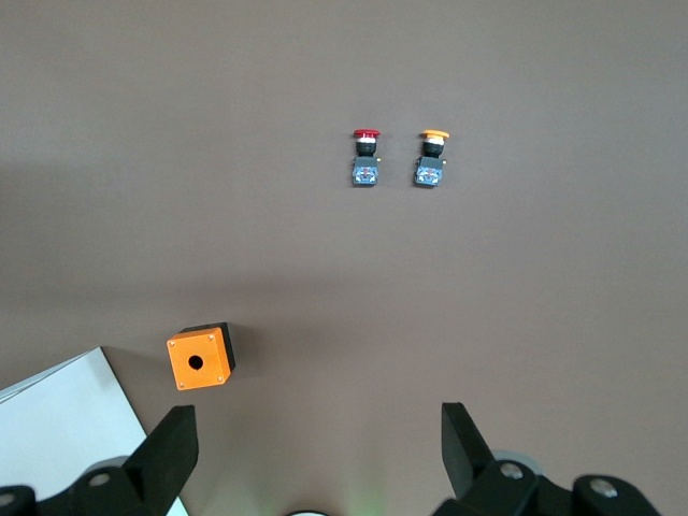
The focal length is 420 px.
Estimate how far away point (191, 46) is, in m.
0.60
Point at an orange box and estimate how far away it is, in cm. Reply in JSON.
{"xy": [201, 355], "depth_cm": 60.1}
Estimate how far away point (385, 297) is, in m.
0.65
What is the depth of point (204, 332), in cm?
61.5
